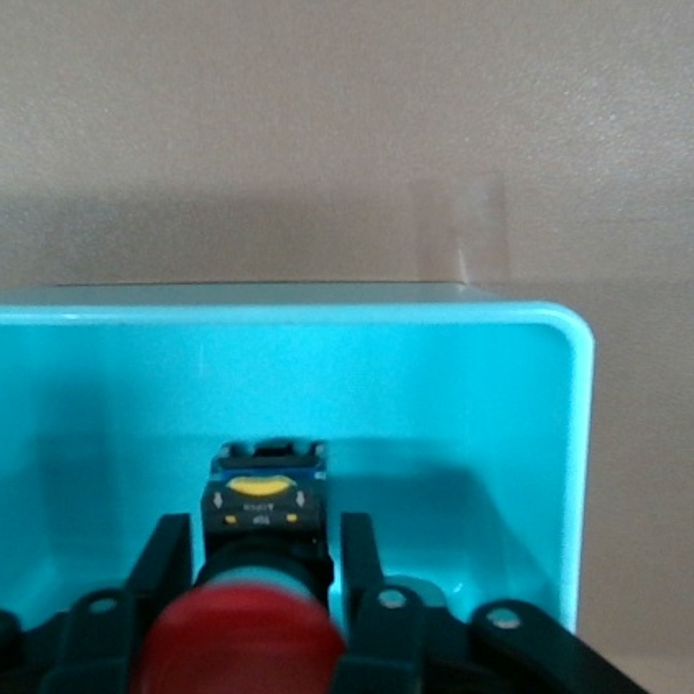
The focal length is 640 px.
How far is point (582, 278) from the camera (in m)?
0.170
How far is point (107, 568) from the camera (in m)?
0.197
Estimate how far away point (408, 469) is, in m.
0.183
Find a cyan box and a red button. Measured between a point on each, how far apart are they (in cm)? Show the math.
Cyan box: pixel (170, 316), depth: about 11.7 cm
Red button: pixel (240, 647), depth: about 10.4 cm
Difference in the image plane: about 5.6 cm
Depth difference = 11.7 - 10.4 = 1.3 cm
Straight-line distance = sqrt(difference in the image plane^2 + depth difference^2) = sqrt(5.6^2 + 1.3^2) = 5.7 cm
